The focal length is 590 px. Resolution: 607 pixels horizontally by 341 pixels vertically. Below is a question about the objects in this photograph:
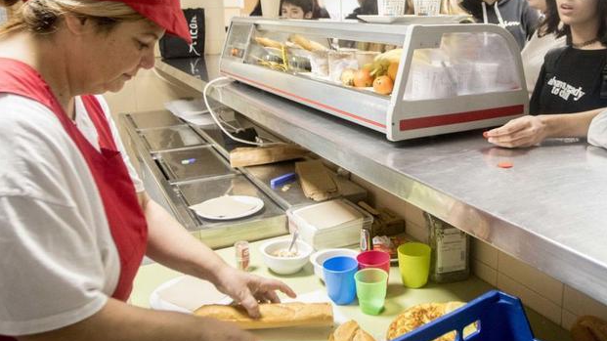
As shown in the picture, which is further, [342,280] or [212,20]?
[212,20]

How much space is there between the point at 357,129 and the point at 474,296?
0.61m

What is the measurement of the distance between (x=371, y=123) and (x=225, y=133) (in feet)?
5.63

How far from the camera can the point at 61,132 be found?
0.96 meters

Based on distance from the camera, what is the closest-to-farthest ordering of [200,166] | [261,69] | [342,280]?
[342,280]
[261,69]
[200,166]

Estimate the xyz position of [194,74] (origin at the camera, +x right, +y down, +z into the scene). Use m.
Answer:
(-0.56, -0.51, 3.26)

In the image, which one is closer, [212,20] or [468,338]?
[468,338]

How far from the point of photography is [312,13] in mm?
4740

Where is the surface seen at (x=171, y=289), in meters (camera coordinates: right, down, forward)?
(-0.36, 0.34, 1.76)

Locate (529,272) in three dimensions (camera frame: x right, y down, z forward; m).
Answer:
(0.63, 0.29, 1.57)

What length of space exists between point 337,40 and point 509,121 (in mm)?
1054

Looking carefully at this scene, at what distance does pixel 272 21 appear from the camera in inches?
96.5

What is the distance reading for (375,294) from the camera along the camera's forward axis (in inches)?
62.4

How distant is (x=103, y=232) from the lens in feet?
3.45

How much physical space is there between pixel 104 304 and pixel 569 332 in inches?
43.8

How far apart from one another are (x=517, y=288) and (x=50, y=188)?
1.25 m

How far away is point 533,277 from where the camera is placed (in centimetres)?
156

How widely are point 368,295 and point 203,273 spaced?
0.43 metres

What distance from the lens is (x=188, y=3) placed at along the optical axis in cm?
479

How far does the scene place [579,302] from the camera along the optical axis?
1397 millimetres

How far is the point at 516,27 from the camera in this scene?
2.93 meters

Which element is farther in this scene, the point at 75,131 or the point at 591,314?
the point at 591,314

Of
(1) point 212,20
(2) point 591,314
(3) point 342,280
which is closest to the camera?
(2) point 591,314
